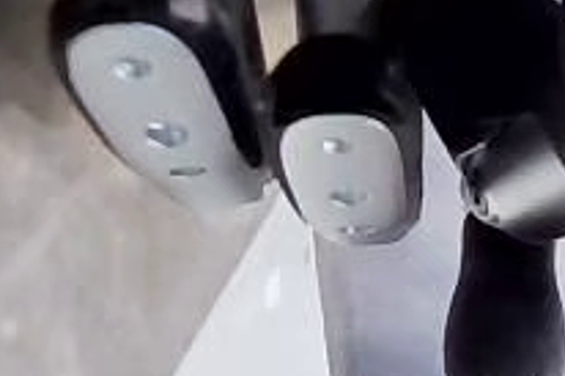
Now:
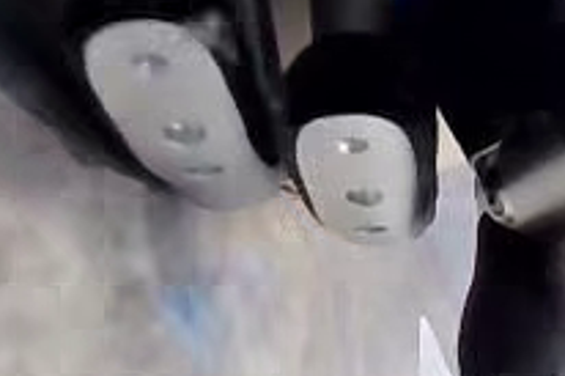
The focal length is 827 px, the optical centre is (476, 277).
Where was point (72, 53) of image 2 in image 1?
on the gripper
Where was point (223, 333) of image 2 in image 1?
hidden
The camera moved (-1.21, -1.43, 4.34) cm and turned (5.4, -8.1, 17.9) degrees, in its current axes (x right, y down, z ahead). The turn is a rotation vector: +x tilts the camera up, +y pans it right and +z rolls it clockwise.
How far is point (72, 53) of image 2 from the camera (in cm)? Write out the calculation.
In image 1: it moves with the camera, so can't triangulate
Estimated depth ≈ 7.8 cm
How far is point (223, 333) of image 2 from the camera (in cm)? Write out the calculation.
In image 1: hidden, so can't triangulate
Estimated depth ≈ 12.0 cm
